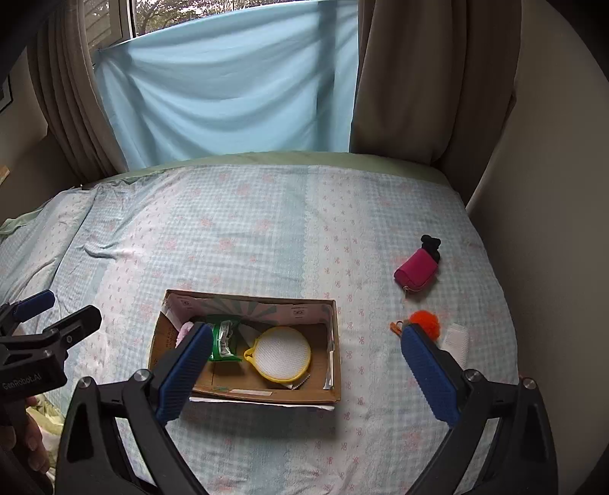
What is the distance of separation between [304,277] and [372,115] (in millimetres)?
616

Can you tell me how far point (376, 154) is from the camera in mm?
820

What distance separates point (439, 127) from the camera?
62.5 centimetres

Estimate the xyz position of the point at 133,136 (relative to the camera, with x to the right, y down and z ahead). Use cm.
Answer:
(-94.1, -68.1, 88.0)

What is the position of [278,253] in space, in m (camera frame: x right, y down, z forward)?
(-0.063, -0.018, 0.552)

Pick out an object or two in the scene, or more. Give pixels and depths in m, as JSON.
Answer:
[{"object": "cardboard box", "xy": [266, 394], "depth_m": 0.316}]

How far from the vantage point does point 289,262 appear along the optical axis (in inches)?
21.17

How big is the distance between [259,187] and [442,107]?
0.679 metres

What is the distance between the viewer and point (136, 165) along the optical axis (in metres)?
1.022

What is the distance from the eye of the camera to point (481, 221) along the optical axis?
2.429 feet

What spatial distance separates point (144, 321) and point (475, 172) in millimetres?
1207

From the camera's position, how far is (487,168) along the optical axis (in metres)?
0.665

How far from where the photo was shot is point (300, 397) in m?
0.309

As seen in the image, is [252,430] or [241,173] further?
[241,173]

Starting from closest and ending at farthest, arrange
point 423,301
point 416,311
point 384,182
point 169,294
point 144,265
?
point 169,294, point 416,311, point 423,301, point 144,265, point 384,182

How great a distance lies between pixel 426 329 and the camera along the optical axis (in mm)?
379

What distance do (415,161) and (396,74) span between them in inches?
14.20

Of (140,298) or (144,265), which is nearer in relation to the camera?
(140,298)
